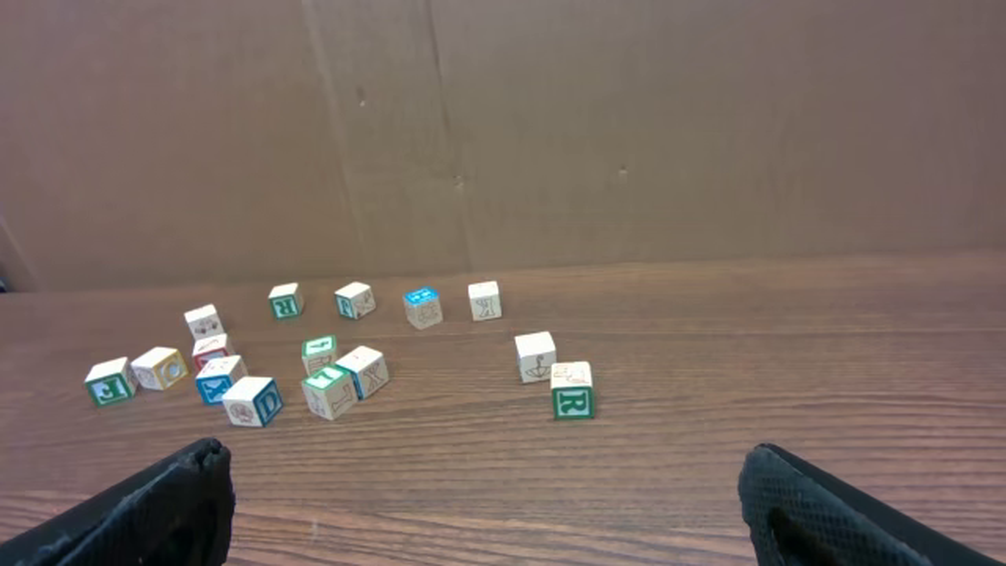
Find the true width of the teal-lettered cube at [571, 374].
Roughly 2.9 centimetres

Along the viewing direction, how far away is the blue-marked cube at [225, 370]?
Roughly 45.3 centimetres

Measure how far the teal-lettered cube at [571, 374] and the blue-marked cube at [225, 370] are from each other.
Roughly 30.7 centimetres

